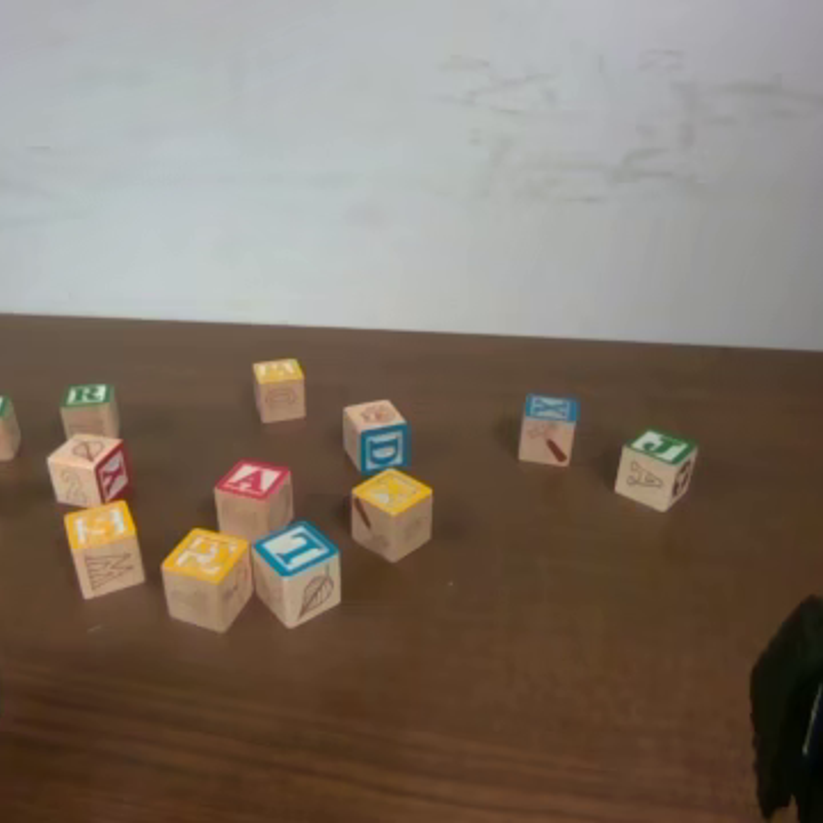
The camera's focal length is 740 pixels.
> Hey, how wide's the leaf-picture cube at column 293, row 556?
Approximately 42 millimetres
> please estimate depth for the leaf-picture cube at column 293, row 556
Approximately 335 millimetres
